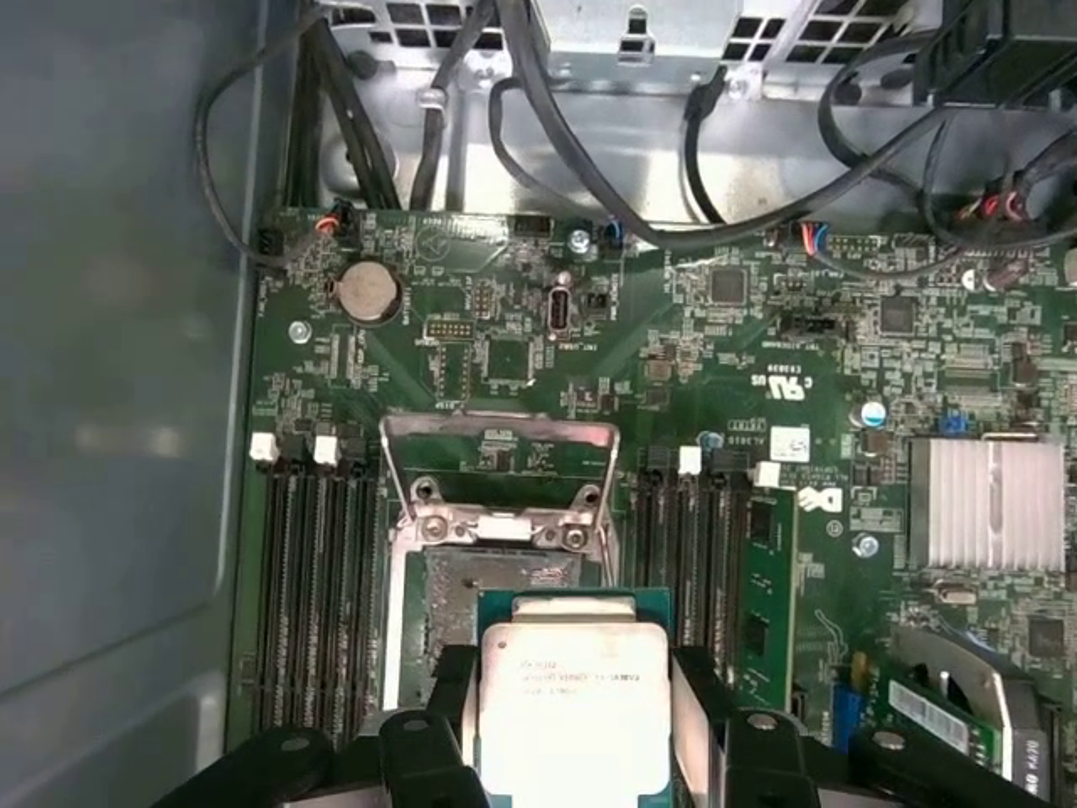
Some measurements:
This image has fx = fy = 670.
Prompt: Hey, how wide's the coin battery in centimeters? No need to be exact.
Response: 2cm

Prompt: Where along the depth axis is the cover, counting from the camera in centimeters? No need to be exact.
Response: 23cm

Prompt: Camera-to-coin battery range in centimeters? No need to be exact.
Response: 22cm

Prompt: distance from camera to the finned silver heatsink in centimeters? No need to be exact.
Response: 21cm

